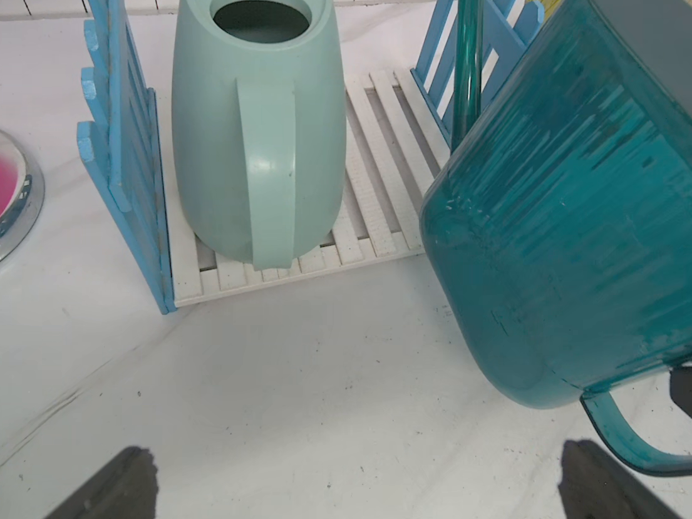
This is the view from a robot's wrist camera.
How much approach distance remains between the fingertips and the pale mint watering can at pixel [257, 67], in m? 0.158 m
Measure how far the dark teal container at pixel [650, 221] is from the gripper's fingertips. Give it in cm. 15.9 cm
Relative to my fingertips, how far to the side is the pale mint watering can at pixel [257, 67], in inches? Left 1.6 in
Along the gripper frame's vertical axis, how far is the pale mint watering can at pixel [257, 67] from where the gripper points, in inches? Up 2.2 in
